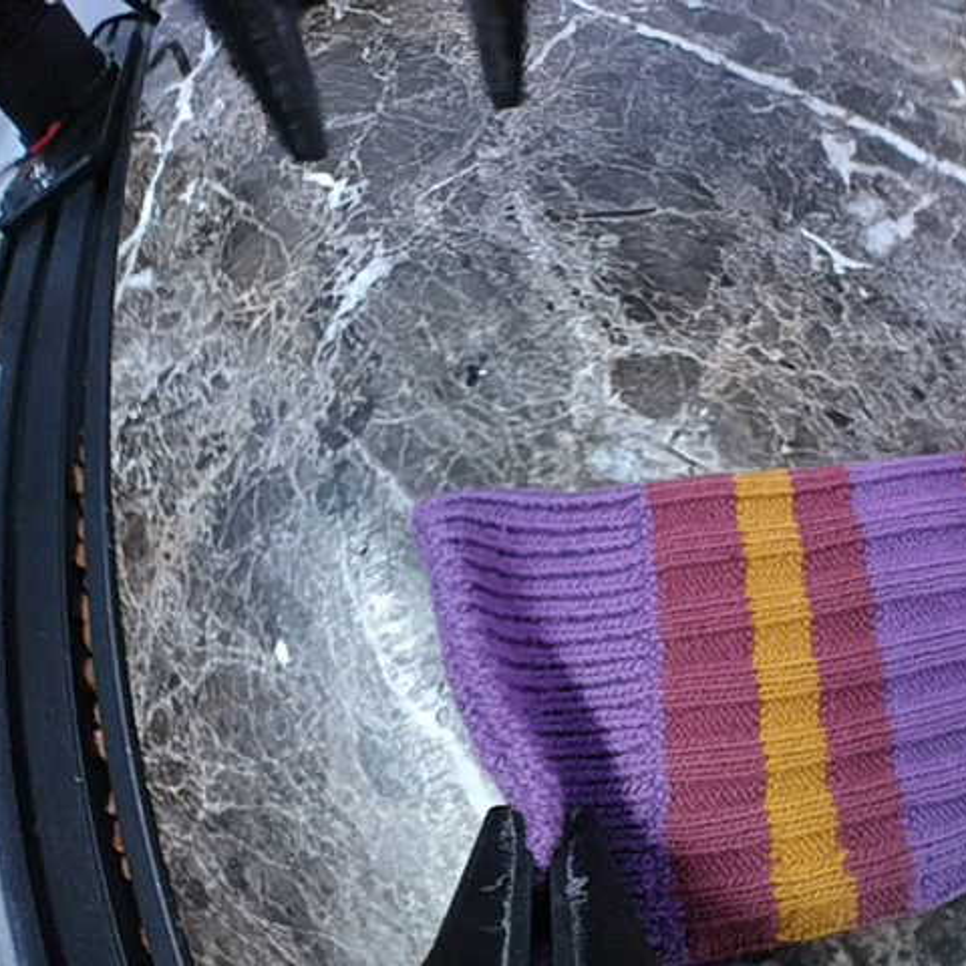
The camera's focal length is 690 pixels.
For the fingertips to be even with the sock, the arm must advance 7 mm.
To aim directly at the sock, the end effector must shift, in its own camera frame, up.
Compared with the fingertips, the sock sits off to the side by 43 mm to the right.
